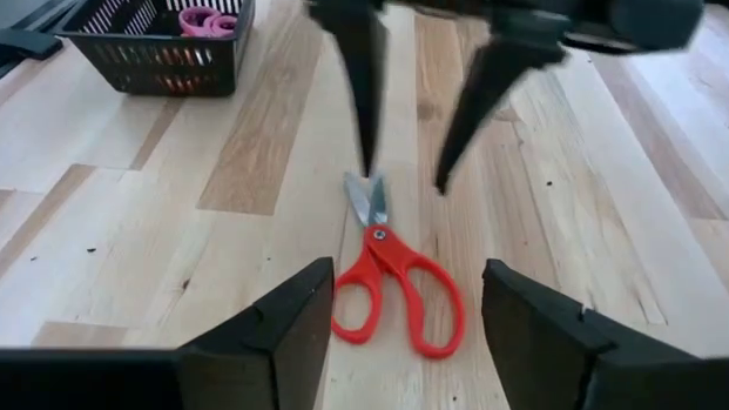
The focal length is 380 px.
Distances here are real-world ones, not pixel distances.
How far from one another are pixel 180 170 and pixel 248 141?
0.049 meters

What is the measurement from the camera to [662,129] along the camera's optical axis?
0.306 m

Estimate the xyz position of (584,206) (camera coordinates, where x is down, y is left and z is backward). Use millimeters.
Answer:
(1, -143, -246)

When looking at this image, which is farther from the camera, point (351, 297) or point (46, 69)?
point (46, 69)

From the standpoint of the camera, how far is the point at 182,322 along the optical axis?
0.182 meters

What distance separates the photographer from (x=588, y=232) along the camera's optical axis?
233mm

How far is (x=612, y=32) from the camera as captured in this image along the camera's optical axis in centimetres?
13.5

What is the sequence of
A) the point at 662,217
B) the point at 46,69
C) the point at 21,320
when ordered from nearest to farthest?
the point at 21,320
the point at 662,217
the point at 46,69

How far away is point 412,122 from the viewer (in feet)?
0.959

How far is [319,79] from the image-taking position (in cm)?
32.3

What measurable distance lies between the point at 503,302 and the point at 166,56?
27.3cm

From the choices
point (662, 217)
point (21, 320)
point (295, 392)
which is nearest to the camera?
point (295, 392)

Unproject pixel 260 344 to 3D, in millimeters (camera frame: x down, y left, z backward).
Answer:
(22, 17, -60)

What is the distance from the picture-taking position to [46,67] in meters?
0.308

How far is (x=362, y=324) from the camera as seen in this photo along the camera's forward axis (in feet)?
0.612

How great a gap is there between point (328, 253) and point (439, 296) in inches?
2.54

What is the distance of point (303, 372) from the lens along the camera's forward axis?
0.075 metres

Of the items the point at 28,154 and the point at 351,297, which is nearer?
the point at 351,297

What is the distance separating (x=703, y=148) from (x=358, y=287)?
0.297m

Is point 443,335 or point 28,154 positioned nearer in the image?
point 443,335

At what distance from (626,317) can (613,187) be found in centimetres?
10.0

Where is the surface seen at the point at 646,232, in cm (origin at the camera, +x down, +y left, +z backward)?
(1.7, -17.6, -23.5)

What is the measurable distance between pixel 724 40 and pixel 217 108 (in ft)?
1.771
